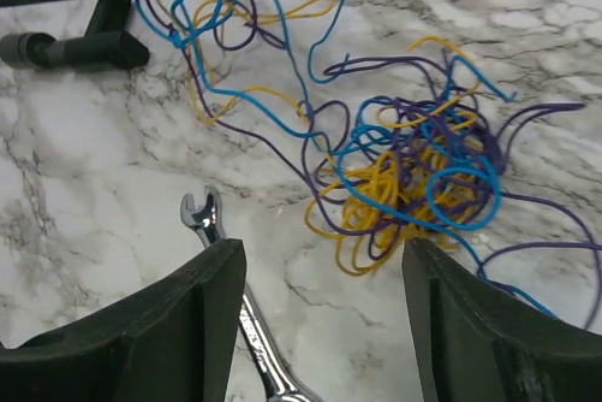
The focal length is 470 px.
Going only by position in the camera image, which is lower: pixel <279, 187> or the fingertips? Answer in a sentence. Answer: In the camera image, the fingertips appear lower than pixel <279, 187>.
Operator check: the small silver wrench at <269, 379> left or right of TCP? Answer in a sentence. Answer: From the hand's current position, the small silver wrench at <269, 379> is to the left.
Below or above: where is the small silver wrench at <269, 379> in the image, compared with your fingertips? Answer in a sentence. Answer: In the image, the small silver wrench at <269, 379> is below the fingertips.
